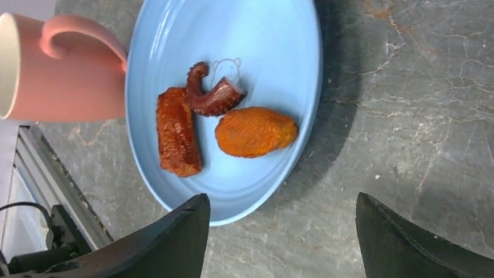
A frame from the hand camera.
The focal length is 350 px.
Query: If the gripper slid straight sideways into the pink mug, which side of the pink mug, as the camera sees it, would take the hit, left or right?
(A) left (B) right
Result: (B)
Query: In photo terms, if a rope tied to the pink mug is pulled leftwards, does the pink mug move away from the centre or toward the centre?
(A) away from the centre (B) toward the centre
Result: (A)
